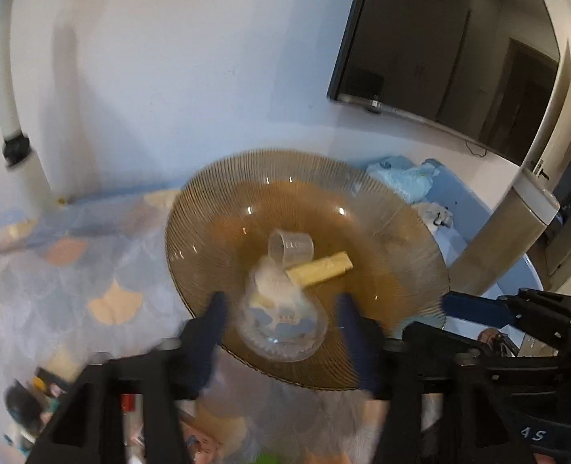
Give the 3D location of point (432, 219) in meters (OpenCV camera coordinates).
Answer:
(0.256, -0.022, 0.377)

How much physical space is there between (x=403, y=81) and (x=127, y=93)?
32.0 cm

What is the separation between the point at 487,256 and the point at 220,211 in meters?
0.32

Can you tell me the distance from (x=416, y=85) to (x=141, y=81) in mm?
326

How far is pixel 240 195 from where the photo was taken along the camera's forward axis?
263 millimetres

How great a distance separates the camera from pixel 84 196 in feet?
0.88

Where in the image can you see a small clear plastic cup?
(291, 245)

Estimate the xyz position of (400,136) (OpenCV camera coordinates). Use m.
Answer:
(0.230, -0.191, 0.434)

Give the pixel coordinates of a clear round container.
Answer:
(283, 323)

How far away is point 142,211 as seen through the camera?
0.25m

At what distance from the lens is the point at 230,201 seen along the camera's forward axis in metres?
0.25

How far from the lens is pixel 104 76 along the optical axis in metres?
0.18

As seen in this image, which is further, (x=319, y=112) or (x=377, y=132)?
(x=377, y=132)

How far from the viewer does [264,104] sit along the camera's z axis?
11.85 inches

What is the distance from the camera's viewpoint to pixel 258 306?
206 millimetres

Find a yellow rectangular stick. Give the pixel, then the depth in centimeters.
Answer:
(321, 269), 25.2 centimeters

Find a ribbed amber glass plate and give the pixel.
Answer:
(396,254)

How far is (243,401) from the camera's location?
16.0 cm

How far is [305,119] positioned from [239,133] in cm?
10.0

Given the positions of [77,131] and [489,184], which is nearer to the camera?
[77,131]

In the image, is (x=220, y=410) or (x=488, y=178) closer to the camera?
(x=220, y=410)
